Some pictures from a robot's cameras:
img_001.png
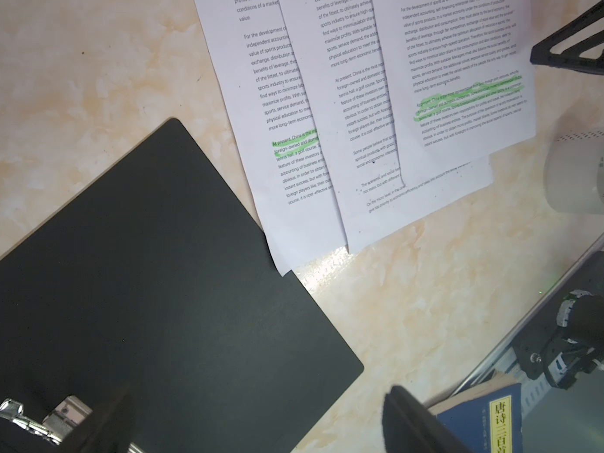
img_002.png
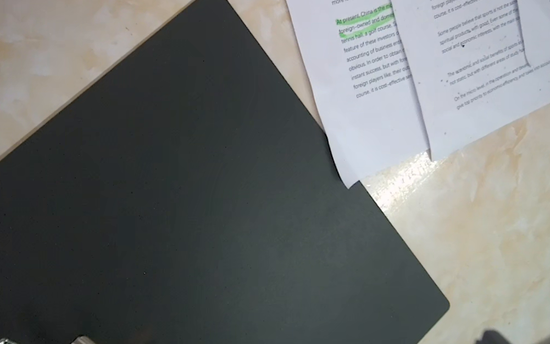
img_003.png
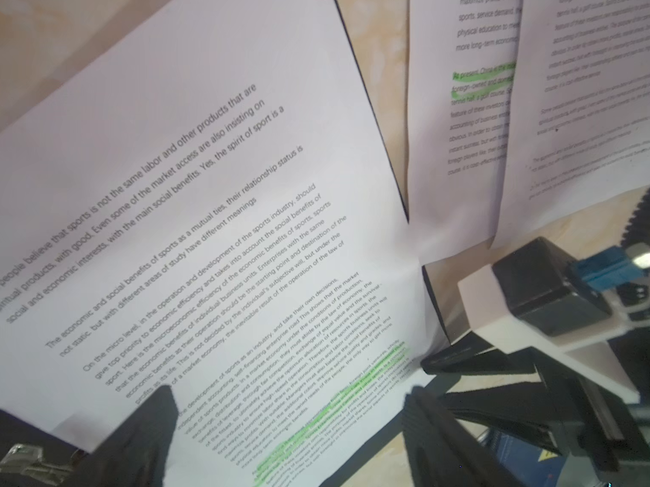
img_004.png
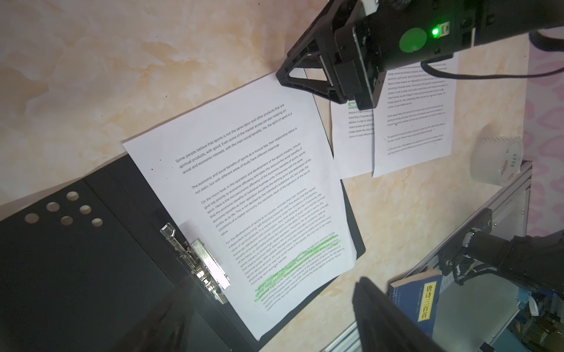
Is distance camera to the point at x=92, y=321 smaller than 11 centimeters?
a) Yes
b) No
b
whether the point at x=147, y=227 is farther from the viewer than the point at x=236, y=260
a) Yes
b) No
b
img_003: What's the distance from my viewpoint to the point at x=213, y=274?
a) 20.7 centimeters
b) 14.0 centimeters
b
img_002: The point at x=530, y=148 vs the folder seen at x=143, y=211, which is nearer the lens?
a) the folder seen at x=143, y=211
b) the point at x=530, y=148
a
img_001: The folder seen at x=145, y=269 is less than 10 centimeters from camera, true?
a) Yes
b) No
b
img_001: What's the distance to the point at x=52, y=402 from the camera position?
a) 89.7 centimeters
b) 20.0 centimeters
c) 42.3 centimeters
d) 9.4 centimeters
b
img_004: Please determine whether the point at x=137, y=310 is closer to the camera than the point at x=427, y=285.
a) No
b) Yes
b
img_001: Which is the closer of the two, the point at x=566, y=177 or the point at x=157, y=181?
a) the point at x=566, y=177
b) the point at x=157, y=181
b
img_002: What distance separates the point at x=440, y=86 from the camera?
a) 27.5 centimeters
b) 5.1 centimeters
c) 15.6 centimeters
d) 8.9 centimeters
a
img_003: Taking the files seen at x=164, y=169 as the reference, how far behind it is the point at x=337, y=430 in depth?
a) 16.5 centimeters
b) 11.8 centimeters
b
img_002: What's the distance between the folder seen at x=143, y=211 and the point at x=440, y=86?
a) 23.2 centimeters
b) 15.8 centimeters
a
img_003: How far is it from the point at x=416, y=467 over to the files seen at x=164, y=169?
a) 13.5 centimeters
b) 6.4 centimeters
a
